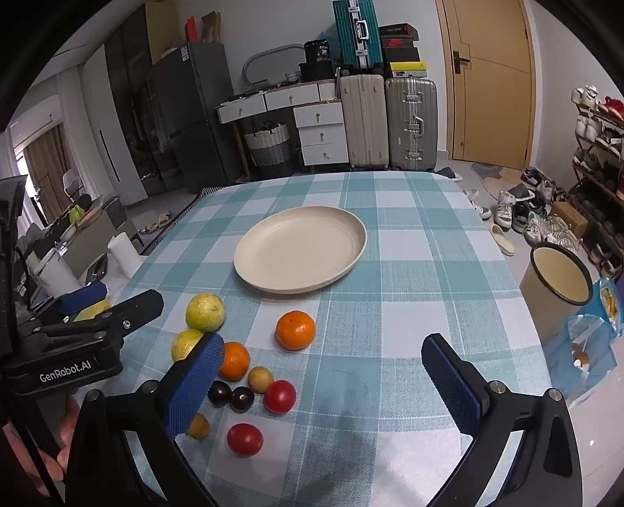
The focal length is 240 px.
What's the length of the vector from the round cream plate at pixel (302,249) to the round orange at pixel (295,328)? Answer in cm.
Straight line: 15.7 centimeters.

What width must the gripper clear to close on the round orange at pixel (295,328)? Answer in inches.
roughly 1.6 inches

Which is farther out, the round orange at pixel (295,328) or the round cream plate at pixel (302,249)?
Looks like the round cream plate.

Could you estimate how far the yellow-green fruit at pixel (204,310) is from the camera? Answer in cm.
Maybe 24.7 centimeters.

